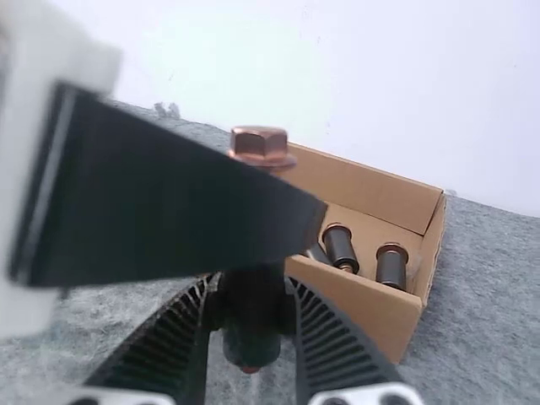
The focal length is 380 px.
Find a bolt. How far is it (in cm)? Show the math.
Location: (261, 147)
Edges: (230, 145), (288, 151)
Apparent size = √((288 − 230)² + (151 − 145)²) = 58 px
Physical size ≈ 1.6 cm
Depth = focal length × physical size ÷ apparent size = 380 × 1.6 ÷ 58 = 10.5 cm
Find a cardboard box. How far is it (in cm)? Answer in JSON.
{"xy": [385, 207], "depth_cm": 33.4}
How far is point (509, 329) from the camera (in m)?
0.244
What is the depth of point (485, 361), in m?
0.220
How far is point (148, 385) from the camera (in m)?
0.080
